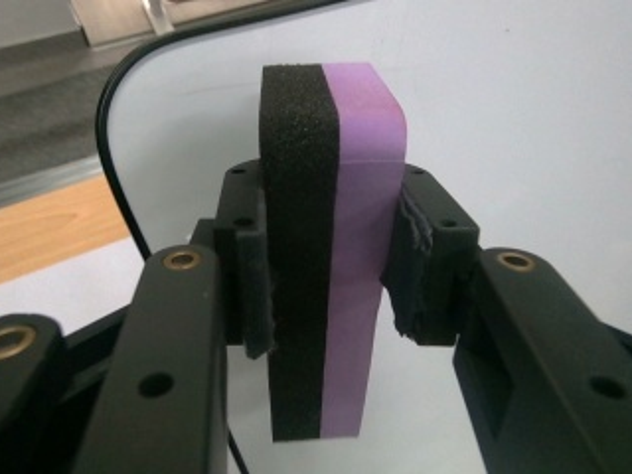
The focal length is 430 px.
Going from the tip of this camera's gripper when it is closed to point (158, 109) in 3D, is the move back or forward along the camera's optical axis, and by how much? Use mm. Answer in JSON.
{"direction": "forward", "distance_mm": 22}

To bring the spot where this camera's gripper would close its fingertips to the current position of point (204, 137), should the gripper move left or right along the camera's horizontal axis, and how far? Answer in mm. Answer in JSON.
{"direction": "left", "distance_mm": 36}

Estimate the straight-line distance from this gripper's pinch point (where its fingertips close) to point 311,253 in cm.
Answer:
1.0

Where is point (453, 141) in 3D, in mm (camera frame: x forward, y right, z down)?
(183, 58, -40)

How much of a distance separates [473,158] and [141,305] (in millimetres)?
163

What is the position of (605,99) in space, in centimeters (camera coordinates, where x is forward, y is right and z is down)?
(21.7, 14.3, -6.8)

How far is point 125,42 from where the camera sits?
4.624ft

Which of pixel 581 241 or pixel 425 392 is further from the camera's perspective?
pixel 581 241

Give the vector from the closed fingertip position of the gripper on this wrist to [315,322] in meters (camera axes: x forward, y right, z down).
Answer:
(0.005, 0.000, 0.027)

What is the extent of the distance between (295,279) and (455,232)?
39 millimetres

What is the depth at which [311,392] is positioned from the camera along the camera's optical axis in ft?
0.420

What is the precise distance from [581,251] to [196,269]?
0.778ft

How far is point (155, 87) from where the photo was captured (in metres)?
0.127

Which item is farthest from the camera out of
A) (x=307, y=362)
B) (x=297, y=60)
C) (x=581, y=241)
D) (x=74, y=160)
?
(x=74, y=160)

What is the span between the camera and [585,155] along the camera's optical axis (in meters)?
0.222

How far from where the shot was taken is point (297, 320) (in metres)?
0.111

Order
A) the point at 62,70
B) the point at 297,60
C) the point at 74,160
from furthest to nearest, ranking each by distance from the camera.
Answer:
the point at 62,70 → the point at 74,160 → the point at 297,60

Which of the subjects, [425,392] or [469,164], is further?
[425,392]

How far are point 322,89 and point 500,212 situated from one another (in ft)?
0.460

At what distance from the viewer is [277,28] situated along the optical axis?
13.8cm

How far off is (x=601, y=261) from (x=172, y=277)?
261 mm

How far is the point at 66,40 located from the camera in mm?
1325

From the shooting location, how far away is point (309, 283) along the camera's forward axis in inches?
4.18

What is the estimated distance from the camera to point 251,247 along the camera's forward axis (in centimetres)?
8.1

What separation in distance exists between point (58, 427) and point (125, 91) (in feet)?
0.316

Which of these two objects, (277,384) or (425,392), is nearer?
(277,384)

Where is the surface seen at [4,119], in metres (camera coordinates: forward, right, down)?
(1.204, -0.910, -0.344)
